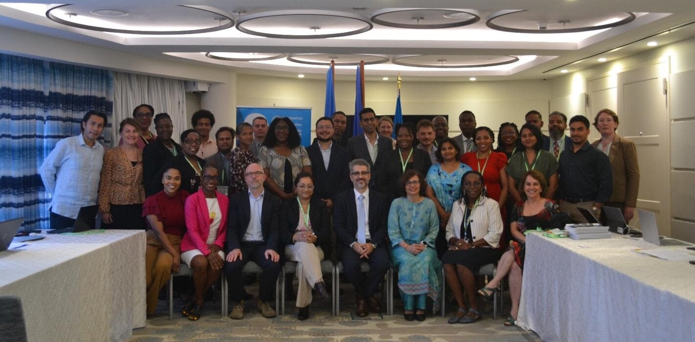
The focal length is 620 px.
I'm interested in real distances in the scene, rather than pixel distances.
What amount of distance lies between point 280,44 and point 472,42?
92.8 inches

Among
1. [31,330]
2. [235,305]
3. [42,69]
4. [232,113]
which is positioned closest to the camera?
[31,330]

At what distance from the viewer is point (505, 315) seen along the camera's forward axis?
533 centimetres

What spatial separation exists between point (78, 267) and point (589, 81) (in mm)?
8137

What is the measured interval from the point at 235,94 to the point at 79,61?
335 cm

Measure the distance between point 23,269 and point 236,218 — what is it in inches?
90.4

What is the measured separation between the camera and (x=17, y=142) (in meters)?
7.26

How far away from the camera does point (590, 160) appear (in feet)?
17.7

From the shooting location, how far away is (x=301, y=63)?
973 cm

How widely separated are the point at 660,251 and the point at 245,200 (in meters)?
3.21

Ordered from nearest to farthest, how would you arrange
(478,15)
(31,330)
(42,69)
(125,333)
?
1. (31,330)
2. (125,333)
3. (478,15)
4. (42,69)

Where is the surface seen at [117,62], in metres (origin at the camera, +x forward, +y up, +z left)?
(8.09, 1.41, 2.99)

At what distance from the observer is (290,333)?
189 inches

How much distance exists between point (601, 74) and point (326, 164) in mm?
5166

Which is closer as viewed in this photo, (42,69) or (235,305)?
(235,305)

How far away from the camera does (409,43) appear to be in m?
7.59

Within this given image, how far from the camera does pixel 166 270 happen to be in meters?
5.09

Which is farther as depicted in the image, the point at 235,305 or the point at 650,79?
the point at 650,79

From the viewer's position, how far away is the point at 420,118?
458 inches

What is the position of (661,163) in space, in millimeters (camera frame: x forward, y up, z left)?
(7633, 87, -3851)

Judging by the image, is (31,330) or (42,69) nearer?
(31,330)

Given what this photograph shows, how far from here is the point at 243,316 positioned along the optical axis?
525cm

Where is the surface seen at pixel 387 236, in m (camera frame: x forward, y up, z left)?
(5.59, -0.59, -0.36)
